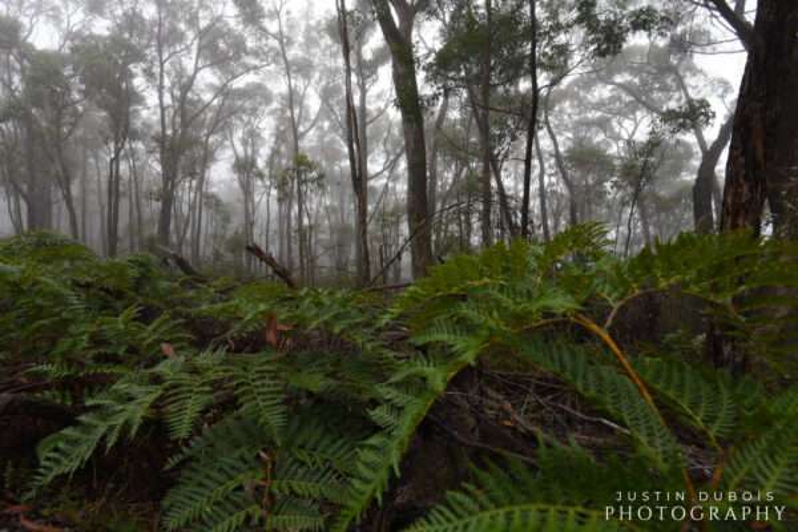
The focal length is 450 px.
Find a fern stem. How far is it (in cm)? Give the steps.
Location: (632, 377)
Edges: (580, 314), (696, 499)
Apparent size = sqrt((696 - 580)^2 + (499 - 314)^2) = 218 px
Real size ≈ 55.0 cm
Distance = focal length * real size / apparent size = 450 * 55.0 / 218 = 113.5 cm
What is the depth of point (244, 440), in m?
1.364
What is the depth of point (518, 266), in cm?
139.1
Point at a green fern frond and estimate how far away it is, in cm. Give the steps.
Location: (609, 397)
Edges: (527, 342), (682, 458)
Apparent size = sqrt((682 - 527)^2 + (458 - 342)^2) = 194 px
Real size ≈ 45.9 cm
Distance = focal length * real size / apparent size = 450 * 45.9 / 194 = 106.5 cm
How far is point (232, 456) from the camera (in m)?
1.308
